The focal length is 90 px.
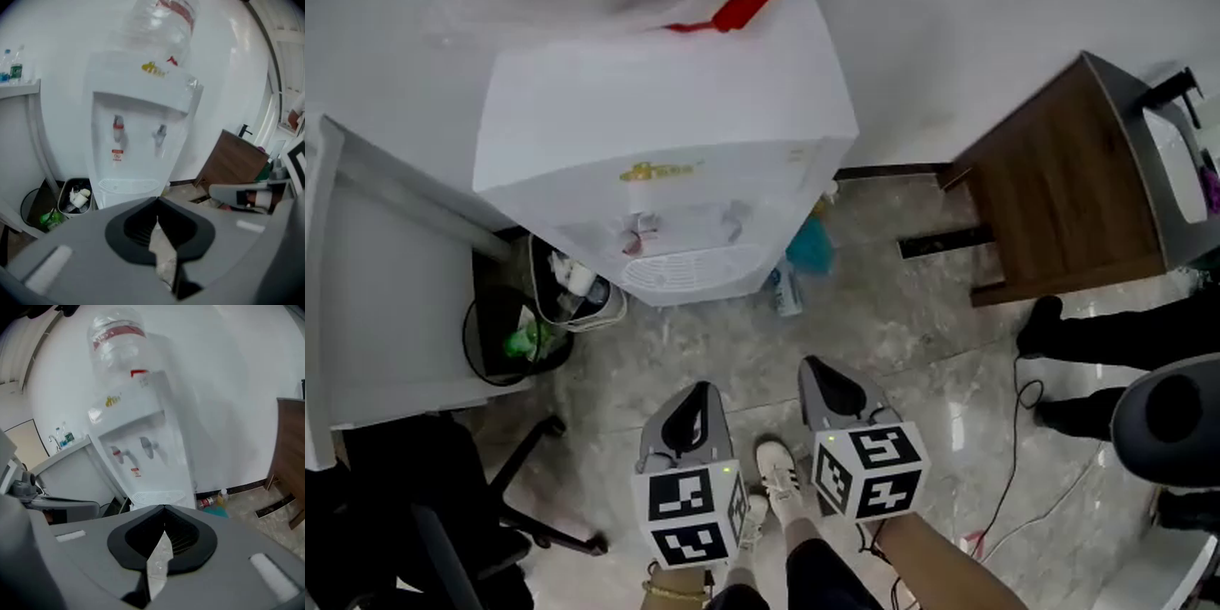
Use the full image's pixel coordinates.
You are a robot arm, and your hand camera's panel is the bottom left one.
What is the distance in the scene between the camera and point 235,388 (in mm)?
267

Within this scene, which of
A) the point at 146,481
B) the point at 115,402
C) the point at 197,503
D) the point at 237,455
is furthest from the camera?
the point at 197,503

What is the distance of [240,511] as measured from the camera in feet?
1.318

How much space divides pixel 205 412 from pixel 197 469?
35.0 cm

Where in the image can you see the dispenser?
(145, 454)

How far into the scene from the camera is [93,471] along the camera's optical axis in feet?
2.314

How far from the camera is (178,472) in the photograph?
28.0 centimetres

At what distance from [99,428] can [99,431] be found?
11mm

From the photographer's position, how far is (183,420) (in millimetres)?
425

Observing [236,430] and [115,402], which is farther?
[236,430]

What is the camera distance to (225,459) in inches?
17.67

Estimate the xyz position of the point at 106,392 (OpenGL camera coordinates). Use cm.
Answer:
(-13.1, 17.6, -20.7)

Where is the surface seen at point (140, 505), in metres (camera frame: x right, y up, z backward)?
(-0.057, -0.209, -0.370)

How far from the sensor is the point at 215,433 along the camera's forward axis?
405mm

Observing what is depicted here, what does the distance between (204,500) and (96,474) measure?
92.0cm

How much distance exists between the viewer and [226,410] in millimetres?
334

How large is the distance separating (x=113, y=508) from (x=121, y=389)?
3.019ft

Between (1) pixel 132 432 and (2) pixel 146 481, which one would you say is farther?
(2) pixel 146 481
